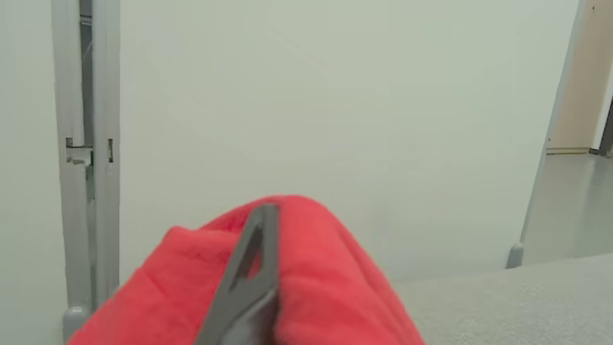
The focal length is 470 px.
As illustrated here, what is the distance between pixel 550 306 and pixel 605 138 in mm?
3722

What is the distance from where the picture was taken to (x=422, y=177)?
96.4cm

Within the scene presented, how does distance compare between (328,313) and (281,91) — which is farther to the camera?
(281,91)

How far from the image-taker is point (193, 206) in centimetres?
74.2

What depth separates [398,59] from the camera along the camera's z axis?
2.815 ft

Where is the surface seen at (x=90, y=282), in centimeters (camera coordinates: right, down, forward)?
(-33.0, 16.9, 69.3)

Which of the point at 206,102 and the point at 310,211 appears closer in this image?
the point at 310,211

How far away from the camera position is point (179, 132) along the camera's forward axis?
0.699 meters

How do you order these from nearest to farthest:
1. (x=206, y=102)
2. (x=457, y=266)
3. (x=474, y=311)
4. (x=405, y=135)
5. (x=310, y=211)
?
(x=310, y=211) → (x=474, y=311) → (x=206, y=102) → (x=405, y=135) → (x=457, y=266)

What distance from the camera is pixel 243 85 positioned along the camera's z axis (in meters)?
0.729

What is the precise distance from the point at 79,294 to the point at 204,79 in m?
0.379

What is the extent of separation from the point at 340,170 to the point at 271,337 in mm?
787

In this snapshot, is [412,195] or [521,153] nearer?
[412,195]

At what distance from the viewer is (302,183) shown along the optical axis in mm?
825

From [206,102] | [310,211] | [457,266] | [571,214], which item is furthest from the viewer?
[571,214]

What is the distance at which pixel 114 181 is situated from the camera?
67.0cm

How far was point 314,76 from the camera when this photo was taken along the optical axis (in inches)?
30.91

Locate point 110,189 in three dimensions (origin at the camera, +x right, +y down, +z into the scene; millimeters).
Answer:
(-289, 26, 671)

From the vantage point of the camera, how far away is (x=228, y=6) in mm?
685

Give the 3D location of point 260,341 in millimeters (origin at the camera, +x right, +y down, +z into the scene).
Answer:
(-7, 27, 75)

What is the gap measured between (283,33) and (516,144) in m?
0.618

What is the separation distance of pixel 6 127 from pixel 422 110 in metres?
0.699

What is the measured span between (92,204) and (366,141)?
481mm
